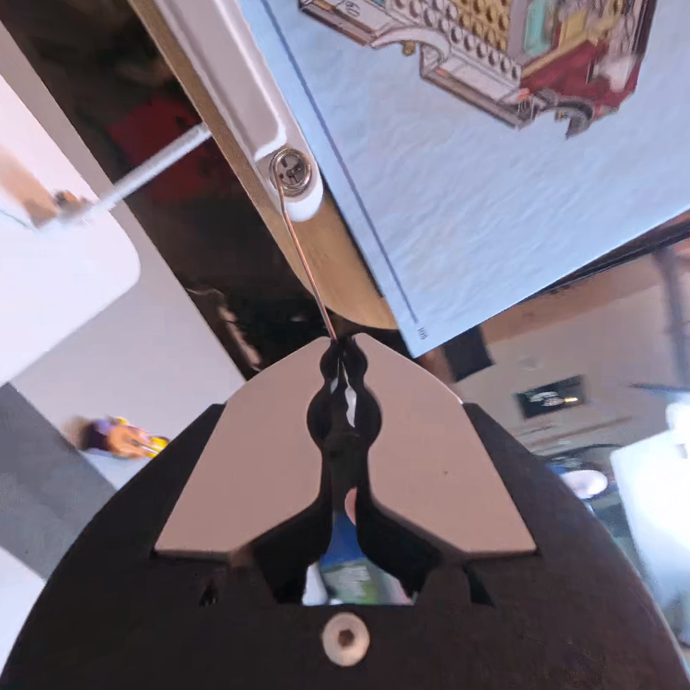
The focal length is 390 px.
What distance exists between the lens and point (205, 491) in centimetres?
7.2

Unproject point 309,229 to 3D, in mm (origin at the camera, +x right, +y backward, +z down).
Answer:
(-11, -124, -36)

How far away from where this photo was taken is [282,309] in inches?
72.50

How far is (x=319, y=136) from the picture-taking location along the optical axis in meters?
0.107

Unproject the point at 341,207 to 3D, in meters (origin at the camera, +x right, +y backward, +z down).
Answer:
(-0.001, -0.117, -0.040)

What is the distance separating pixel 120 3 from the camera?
1.888m

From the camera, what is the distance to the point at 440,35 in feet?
0.338

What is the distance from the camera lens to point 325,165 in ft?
0.362

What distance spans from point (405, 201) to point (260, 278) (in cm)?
204.1

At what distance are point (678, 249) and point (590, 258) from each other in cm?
504.8

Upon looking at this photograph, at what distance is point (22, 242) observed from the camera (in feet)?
0.644

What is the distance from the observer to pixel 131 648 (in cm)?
4.7

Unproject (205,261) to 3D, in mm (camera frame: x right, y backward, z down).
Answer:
(-601, -1701, -357)

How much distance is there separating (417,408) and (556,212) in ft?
0.297

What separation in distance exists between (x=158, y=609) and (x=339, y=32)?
0.123 meters

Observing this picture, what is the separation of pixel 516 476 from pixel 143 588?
0.222 feet

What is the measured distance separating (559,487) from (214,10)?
120 mm

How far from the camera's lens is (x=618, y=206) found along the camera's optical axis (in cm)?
13.8
